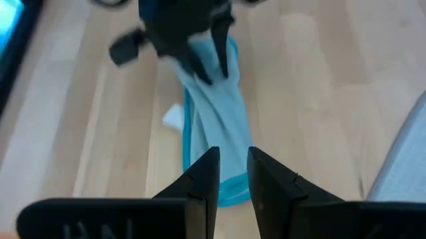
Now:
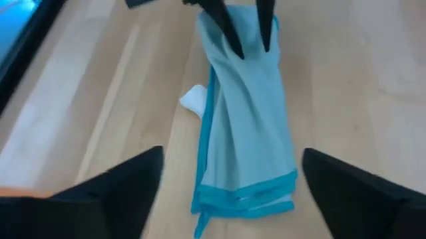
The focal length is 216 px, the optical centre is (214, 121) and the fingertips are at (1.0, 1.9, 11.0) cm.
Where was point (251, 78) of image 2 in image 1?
[218, 99]
